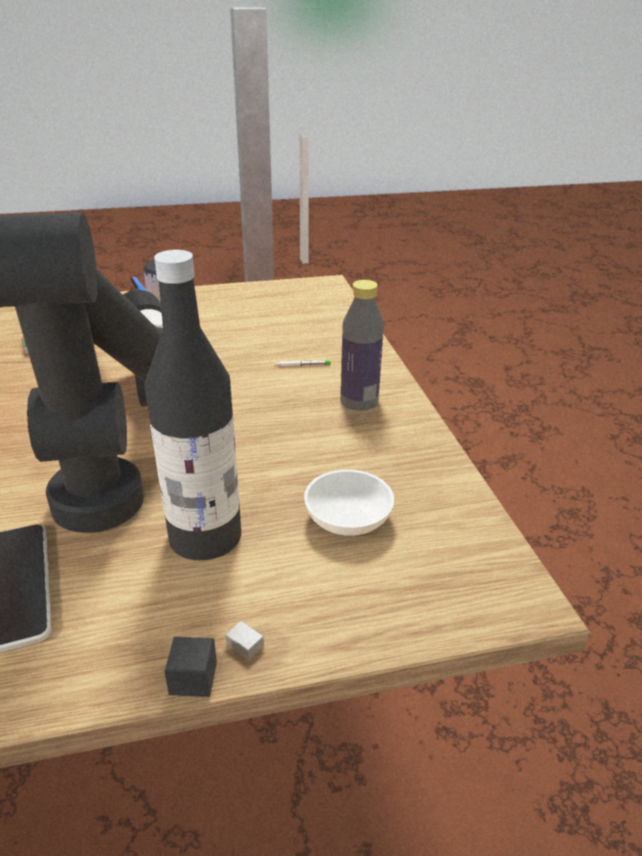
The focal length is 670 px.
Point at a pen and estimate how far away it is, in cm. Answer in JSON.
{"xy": [303, 363], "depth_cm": 101.2}
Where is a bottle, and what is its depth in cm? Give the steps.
Position in the image: (191, 422)
Edges: (148, 408), (232, 402)
Size in pixels = √((232 − 148)² + (408 − 402)²) = 84 px
Real size ≈ 7.4 cm
Distance from the camera = focal length × real size ÷ size in pixels = 670 × 7.4 ÷ 84 = 59.0 cm
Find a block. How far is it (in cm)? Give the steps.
Position in the image: (245, 639)
Edges: (231, 629), (258, 649)
Size in pixels = √((258 − 231)² + (649 − 629)²) = 34 px
Real size ≈ 3.0 cm
Distance from the camera = focal length × real size ÷ size in pixels = 670 × 3.0 ÷ 34 = 59.1 cm
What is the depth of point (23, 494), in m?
0.760
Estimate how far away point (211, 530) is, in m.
0.658
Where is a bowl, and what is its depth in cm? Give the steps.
Position in the image: (349, 501)
Edges: (305, 502), (393, 502)
Size in pixels = 393 − 305 = 88 px
Real size ≈ 9.4 cm
Distance from the camera = focal length × real size ÷ size in pixels = 670 × 9.4 ÷ 88 = 71.6 cm
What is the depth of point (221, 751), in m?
1.490
